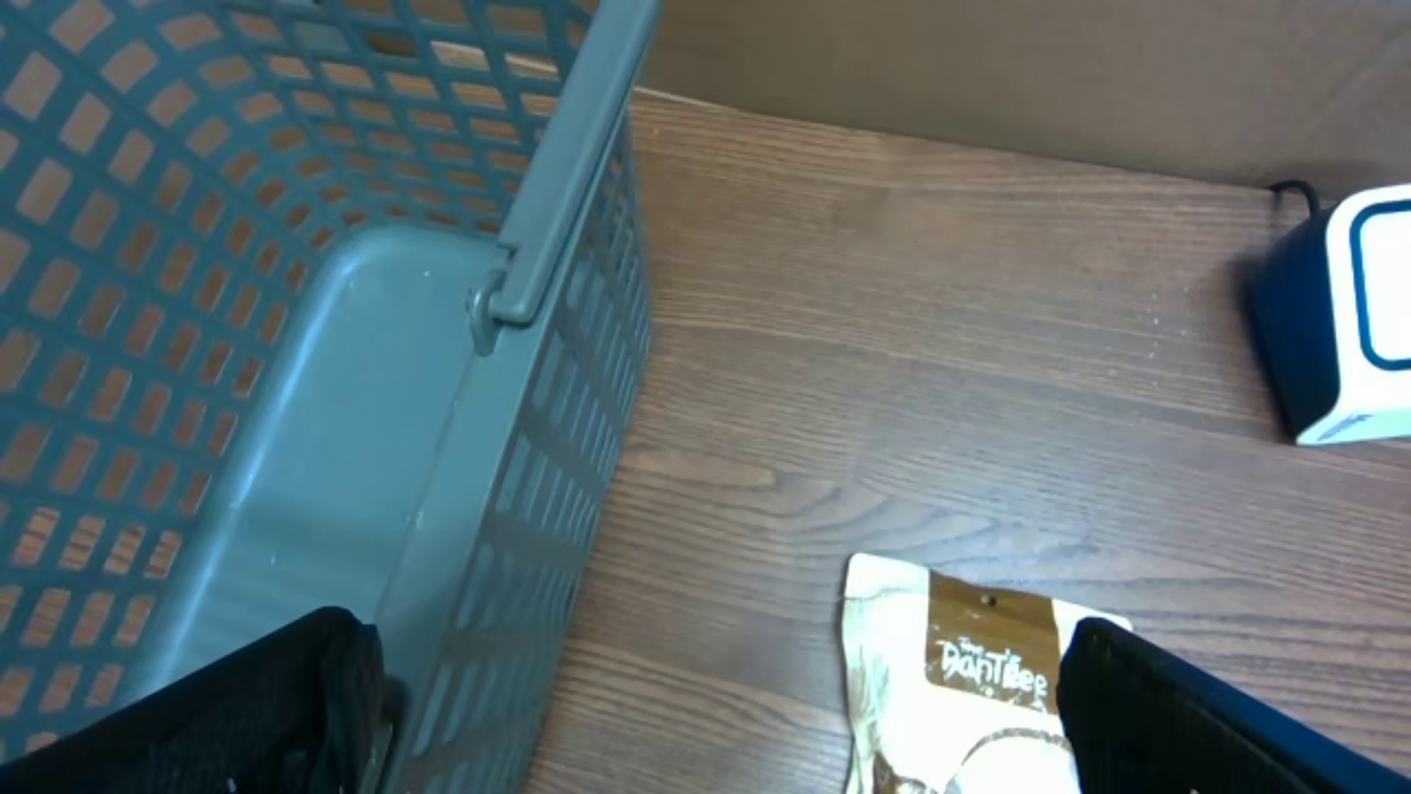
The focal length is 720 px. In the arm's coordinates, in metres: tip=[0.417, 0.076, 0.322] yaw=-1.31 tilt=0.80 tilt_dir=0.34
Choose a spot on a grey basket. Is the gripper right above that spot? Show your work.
Grey basket: pixel (331, 331)
Spot straight below the gripper: (748, 653)
Offset right in the picture ≈ -0.267 m
Offset up in the picture ≈ 0.192 m
Picture right, in the arm's axes = (cos(yaw), sin(yaw)) = (cos(-1.31), sin(-1.31)) = (0.258, -0.966)
Picture up, in the arm's axes = (-sin(yaw), cos(yaw)) = (0.966, 0.258)
Move = offset right × picture right + offset up × picture up = -0.267 × (0.258, -0.966) + 0.192 × (0.966, 0.258) = (0.117, 0.307) m
New position = tip + move = (0.417, 0.076) + (0.117, 0.307) = (0.534, 0.383) m
Length of the move = √(0.117² + 0.307²) = 0.329 m
Lined up (within 0.02 m)? 0.329 ≥ 0.02, so no
